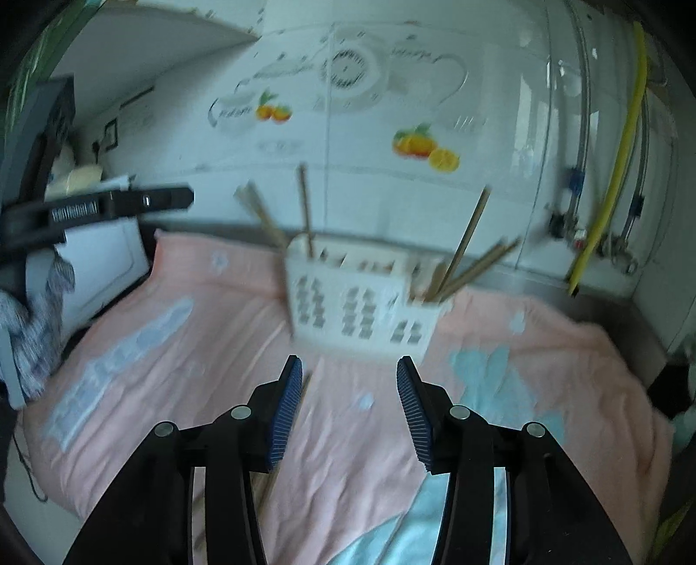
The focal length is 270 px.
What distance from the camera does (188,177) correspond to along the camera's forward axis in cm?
44.3

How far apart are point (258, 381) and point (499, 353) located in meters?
0.36

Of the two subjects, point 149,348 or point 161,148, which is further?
point 161,148

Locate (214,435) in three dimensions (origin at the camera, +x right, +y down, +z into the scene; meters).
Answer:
(-0.038, 0.040, 0.062)

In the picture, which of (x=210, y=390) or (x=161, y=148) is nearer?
(x=210, y=390)

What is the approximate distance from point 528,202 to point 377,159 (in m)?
0.24

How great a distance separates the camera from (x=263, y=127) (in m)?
0.36

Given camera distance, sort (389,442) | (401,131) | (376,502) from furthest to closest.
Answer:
(401,131)
(389,442)
(376,502)

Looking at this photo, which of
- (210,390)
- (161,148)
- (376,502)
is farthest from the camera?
(161,148)

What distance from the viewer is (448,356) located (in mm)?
373

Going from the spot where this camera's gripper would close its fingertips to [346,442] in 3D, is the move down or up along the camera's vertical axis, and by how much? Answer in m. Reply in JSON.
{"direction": "down", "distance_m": 0.122}

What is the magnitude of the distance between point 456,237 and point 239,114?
41.8 cm

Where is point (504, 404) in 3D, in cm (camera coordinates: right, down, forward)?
(21.3, 14.7, 29.6)

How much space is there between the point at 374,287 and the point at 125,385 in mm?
377

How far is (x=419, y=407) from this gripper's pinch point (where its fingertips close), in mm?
51

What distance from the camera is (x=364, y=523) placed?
0.18 metres

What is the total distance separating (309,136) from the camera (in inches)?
14.08

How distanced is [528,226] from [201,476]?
54.9 centimetres

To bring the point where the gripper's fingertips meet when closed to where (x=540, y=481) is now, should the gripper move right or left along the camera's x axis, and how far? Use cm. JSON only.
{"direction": "right", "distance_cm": 4.9}

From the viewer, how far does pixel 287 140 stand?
1.207 ft

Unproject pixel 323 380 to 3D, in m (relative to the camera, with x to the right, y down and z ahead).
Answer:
(-0.029, 0.108, 0.330)

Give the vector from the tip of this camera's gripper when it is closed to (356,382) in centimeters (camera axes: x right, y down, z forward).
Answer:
(1.1, 7.4, 20.1)

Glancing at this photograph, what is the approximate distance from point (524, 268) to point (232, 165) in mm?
542

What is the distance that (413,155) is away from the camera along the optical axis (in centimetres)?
33.9

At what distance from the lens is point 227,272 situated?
1.601ft

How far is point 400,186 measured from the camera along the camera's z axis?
370 mm
